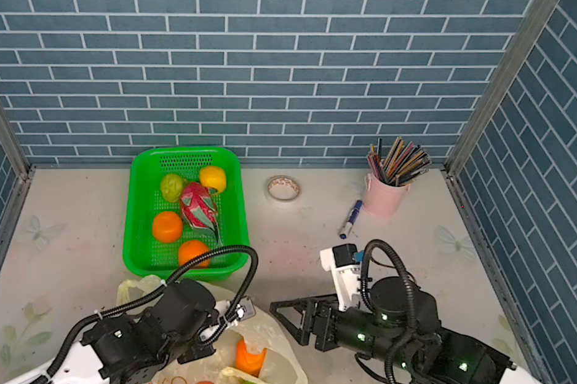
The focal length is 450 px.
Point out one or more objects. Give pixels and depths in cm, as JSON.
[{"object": "yellow green pear", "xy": [172, 186], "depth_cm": 110.9}, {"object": "coloured pencils bunch", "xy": [398, 166], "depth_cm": 107.6}, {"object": "pink pencil cup", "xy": [381, 200], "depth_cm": 110.6}, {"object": "tape roll", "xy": [282, 188], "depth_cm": 118.8}]
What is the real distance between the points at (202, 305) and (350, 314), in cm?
20.4
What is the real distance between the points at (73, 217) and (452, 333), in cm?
87.5
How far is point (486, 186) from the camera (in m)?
1.144
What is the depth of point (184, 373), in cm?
87.5
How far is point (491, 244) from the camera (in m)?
1.124
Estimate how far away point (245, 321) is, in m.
0.667
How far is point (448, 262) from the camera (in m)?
1.055
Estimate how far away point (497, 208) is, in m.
1.098
